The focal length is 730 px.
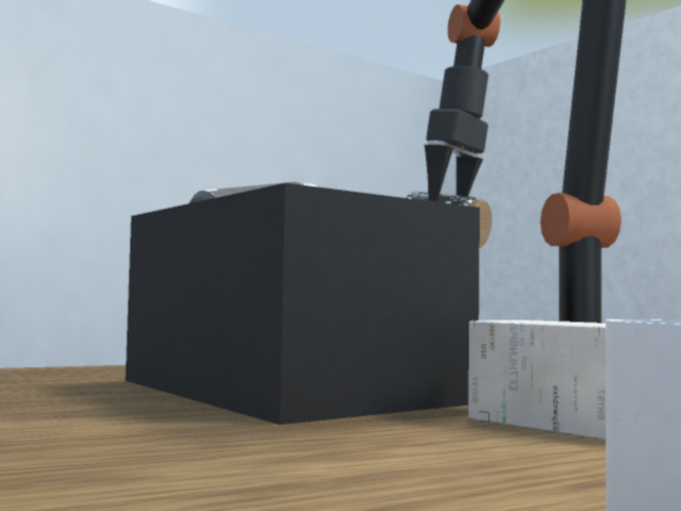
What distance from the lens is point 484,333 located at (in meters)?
0.54

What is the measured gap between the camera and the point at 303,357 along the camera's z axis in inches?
20.59

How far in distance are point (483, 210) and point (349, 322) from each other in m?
0.61

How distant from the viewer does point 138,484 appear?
13.51 inches

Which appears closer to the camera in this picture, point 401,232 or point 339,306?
point 339,306

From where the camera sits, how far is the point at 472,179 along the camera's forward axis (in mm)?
1172

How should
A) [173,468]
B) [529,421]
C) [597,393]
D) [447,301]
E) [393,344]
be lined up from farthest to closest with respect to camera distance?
[447,301] → [393,344] → [529,421] → [597,393] → [173,468]

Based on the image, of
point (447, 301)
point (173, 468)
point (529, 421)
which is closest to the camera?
point (173, 468)

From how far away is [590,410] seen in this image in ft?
1.58

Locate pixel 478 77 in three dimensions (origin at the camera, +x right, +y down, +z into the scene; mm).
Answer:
(208, -269, 1106)

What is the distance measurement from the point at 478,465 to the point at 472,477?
27 mm

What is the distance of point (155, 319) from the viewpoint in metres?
0.69

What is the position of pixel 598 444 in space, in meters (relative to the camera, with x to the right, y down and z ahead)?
(0.162, 0.119, 0.461)

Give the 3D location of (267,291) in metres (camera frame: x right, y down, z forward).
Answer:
(-0.053, 0.026, 0.531)

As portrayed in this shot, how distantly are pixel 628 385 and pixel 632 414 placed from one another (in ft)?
0.03

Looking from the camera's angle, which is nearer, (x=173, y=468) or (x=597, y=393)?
(x=173, y=468)

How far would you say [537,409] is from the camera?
20.06 inches

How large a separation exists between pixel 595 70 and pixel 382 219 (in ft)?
1.10

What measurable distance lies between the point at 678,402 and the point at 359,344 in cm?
32.2

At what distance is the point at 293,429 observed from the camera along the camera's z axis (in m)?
0.49

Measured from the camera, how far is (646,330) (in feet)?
0.84

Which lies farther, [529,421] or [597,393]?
[529,421]

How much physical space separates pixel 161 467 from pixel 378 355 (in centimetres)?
22.5
